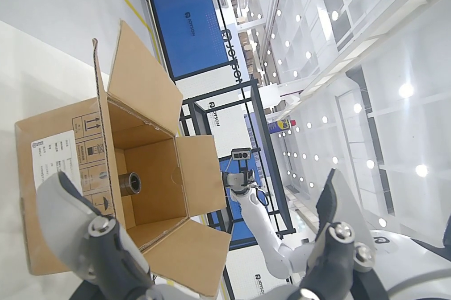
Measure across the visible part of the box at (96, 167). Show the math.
Actual size ~ 48.2 cm
Opposite edges: (19, 177), (216, 153)
Size in the image = sqrt((216 - 19)**2 + (177 - 153)**2) = 198 px
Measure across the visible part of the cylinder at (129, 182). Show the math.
Actual size ~ 4.9 cm
Opposite edges: (128, 173), (132, 194)
Size in the image = sqrt((132 - 128)**2 + (194 - 173)**2) = 21 px
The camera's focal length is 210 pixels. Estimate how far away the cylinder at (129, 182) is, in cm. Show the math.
Distance from the camera = focal length * actual size / size in the image = 210 * 4.9 / 21 = 49.0 cm
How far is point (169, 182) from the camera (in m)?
0.588
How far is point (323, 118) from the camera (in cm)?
592.0
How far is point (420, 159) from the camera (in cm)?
395.3
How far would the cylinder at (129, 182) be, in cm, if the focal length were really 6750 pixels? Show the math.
Distance from the camera = focal length * actual size / size in the image = 6750 * 4.9 / 21 = 1575.0 cm
